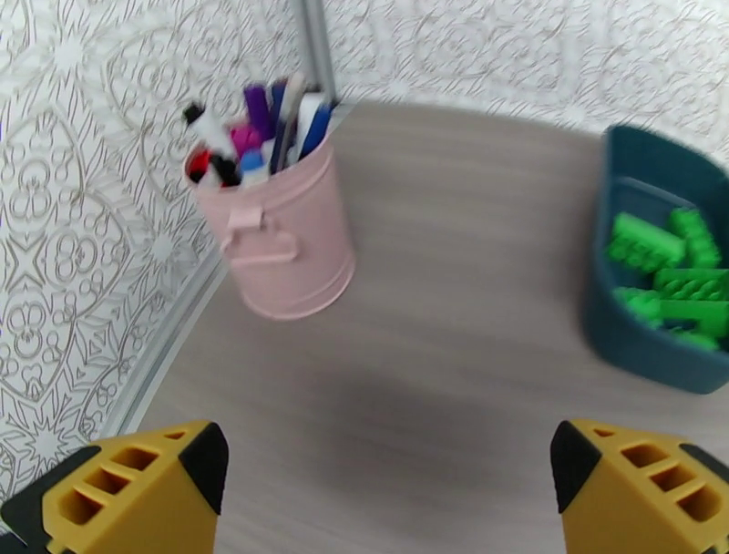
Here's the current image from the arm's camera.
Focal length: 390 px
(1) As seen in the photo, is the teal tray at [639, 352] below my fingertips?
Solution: No.
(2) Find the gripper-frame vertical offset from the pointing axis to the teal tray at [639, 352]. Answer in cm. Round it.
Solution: 4 centimetres down.
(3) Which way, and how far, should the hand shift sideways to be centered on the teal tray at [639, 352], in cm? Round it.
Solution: 15 centimetres to the right.
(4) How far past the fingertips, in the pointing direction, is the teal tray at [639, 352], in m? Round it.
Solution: 0.08 metres.
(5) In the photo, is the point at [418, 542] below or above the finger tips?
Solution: Below.
